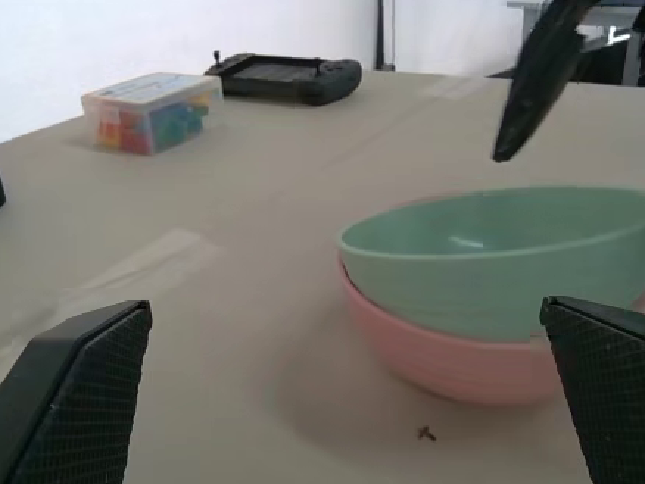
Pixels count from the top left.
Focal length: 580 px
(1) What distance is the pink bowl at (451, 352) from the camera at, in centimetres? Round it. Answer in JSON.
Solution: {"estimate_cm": 23}
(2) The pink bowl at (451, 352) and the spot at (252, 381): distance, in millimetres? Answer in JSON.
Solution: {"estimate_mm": 104}
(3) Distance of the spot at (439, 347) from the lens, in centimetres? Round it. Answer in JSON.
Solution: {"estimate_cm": 23}
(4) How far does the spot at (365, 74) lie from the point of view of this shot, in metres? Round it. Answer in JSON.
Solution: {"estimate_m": 0.86}
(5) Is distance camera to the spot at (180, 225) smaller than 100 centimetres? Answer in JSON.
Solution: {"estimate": true}
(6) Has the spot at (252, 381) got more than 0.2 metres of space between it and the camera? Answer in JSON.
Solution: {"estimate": true}
